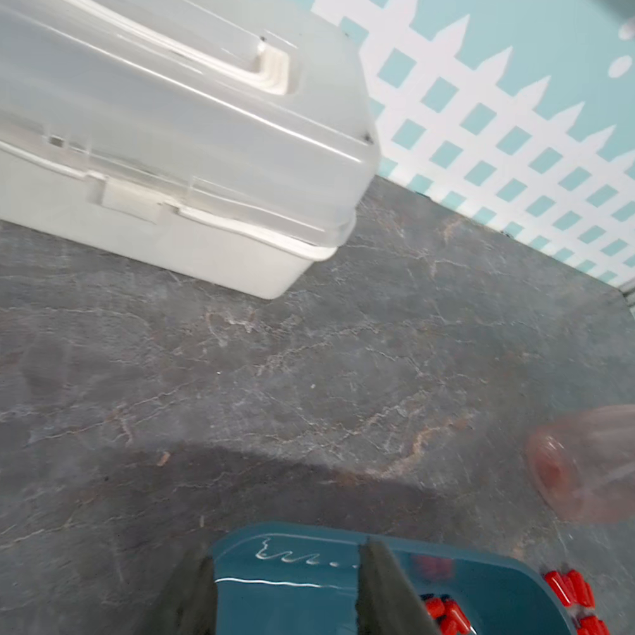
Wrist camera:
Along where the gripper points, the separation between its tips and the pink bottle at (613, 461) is 20 centimeters.
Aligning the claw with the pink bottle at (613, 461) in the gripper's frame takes 27 centimeters to the right and 15 centimeters down.
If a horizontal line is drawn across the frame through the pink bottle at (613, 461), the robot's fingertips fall below it.
